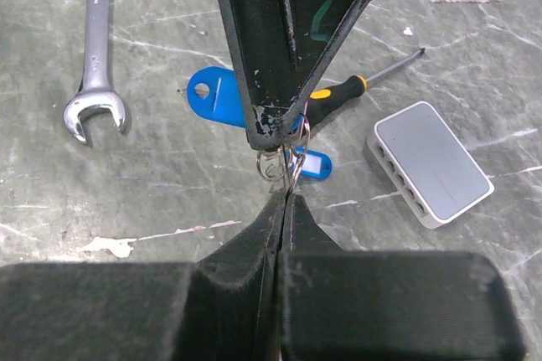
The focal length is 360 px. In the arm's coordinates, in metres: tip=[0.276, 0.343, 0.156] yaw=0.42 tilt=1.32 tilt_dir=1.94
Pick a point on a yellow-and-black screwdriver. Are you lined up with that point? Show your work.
Yellow-and-black screwdriver: pixel (327, 99)
Going straight down, the gripper lands at: (262, 263)
Offset right in the image ≈ 0.047 m
Offset up in the image ≈ 0.138 m
Image right, in the arm's axes = (cos(yaw), sin(yaw)) = (cos(0.42), sin(0.42)) = (0.913, 0.408)
Image up, in the arm's axes = (-sin(yaw), cos(yaw)) = (-0.408, 0.913)
Move = offset right × image right + offset up × image up = 0.047 × (0.913, 0.408) + 0.138 × (-0.408, 0.913) = (-0.013, 0.145) m
Goal = tip + move = (0.276, 0.343) + (-0.013, 0.145) = (0.263, 0.488) m
Length of the move = √((-0.013)² + 0.145²) = 0.146 m
Lined up (within 0.02 m)? 0.146 ≥ 0.02, so no
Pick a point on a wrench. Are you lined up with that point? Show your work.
Wrench: pixel (95, 99)
Going straight down, the gripper lands at: (262, 263)
Offset right in the image ≈ -0.146 m
Offset up in the image ≈ 0.125 m
Image right, in the arm's axes = (cos(yaw), sin(yaw)) = (cos(0.42), sin(0.42)) = (0.913, 0.408)
Image up, in the arm's axes = (-sin(yaw), cos(yaw)) = (-0.408, 0.913)
Move = offset right × image right + offset up × image up = -0.146 × (0.913, 0.408) + 0.125 × (-0.408, 0.913) = (-0.184, 0.055) m
Goal = tip + move = (0.276, 0.343) + (-0.184, 0.055) = (0.092, 0.398) m
Length of the move = √((-0.184)² + 0.055²) = 0.192 m
Lined up (within 0.02 m)? 0.192 ≥ 0.02, so no
